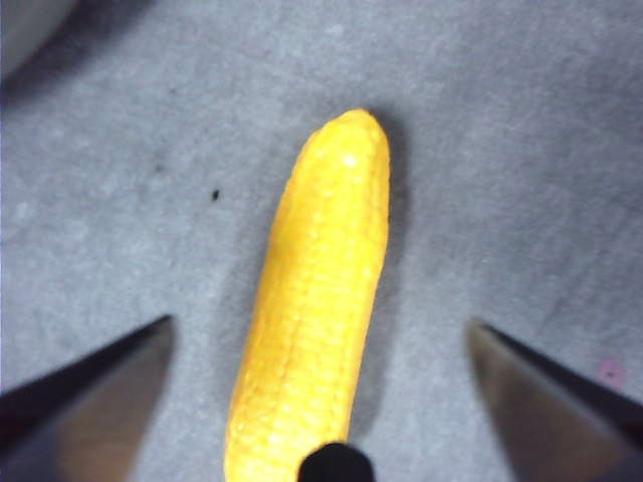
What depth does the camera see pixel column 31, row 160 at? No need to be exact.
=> 7 in or so.
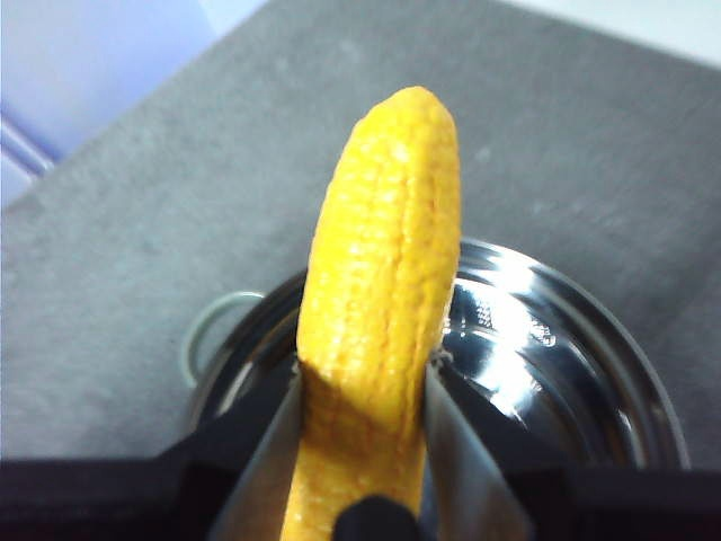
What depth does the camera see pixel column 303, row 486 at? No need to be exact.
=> 5 in or so.
